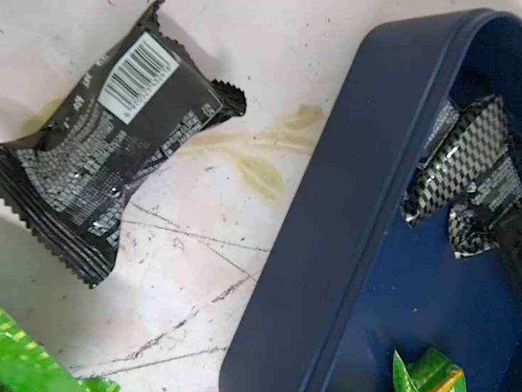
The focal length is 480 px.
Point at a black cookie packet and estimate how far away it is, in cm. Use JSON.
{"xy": [64, 175], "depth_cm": 14.6}
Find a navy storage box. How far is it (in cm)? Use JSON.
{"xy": [315, 347], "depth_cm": 16.3}
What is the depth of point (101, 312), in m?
0.181
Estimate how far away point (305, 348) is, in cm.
16.6
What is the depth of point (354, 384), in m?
0.240
